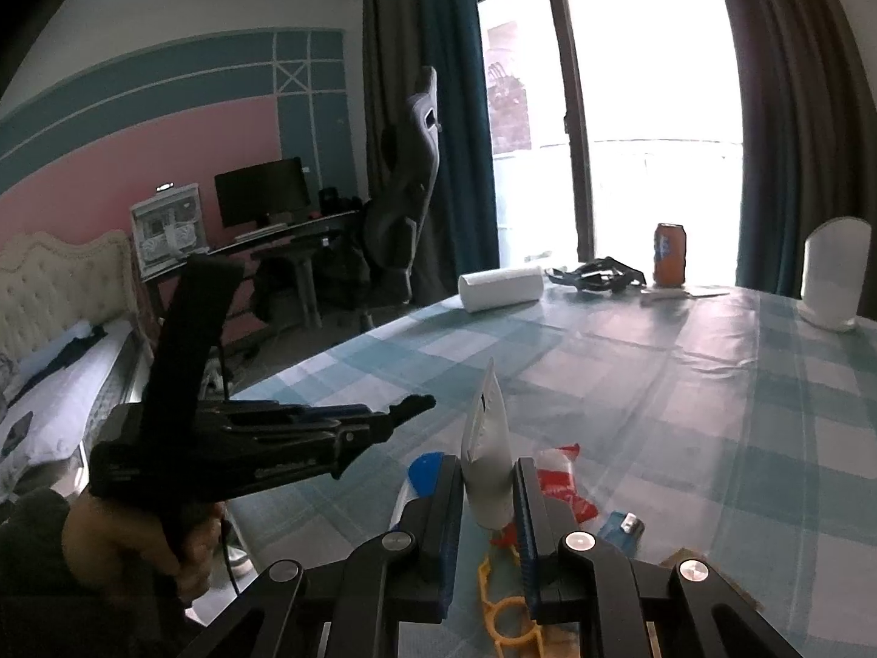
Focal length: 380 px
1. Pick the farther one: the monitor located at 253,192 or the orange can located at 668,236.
monitor
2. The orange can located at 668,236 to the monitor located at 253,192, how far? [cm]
226.9
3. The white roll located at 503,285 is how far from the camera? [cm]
53.7
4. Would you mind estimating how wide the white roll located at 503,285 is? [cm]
5.5
